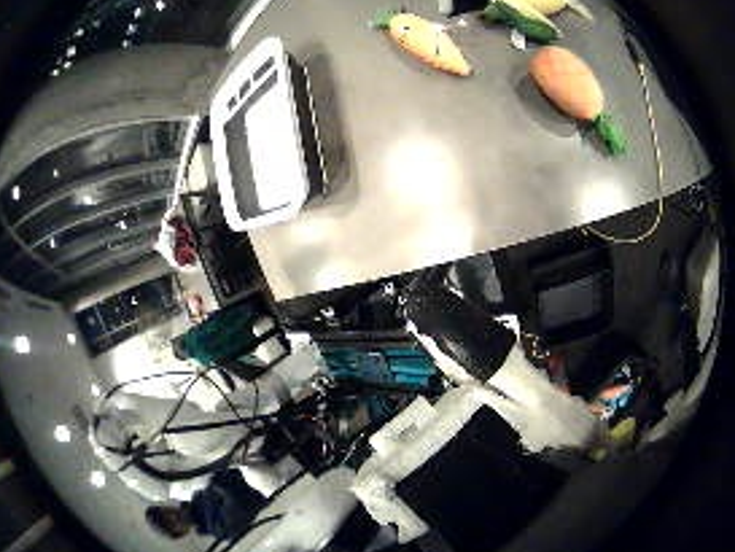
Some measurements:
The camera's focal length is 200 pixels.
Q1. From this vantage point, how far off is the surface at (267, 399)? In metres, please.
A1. About 0.413m.

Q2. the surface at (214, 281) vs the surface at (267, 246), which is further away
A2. The surface at (214, 281).

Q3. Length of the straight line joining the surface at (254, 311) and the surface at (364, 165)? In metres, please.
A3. About 2.228m.

